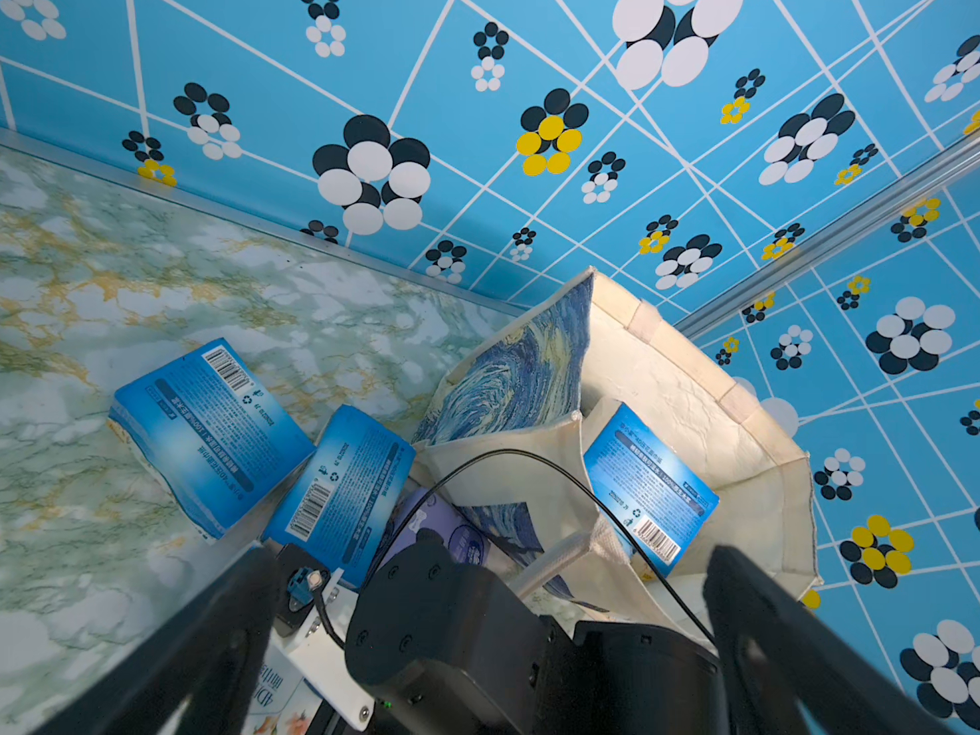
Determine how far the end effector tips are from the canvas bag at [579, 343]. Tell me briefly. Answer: 28.9 cm away.
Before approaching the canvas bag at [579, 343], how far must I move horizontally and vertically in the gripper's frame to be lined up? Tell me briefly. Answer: Move the gripper 8.0 cm right and 9.7 cm down.
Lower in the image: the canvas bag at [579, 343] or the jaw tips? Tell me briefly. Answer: The jaw tips are lower in the image.
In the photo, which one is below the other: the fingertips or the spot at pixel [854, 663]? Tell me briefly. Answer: In the photo, the spot at pixel [854, 663] is below the fingertips.
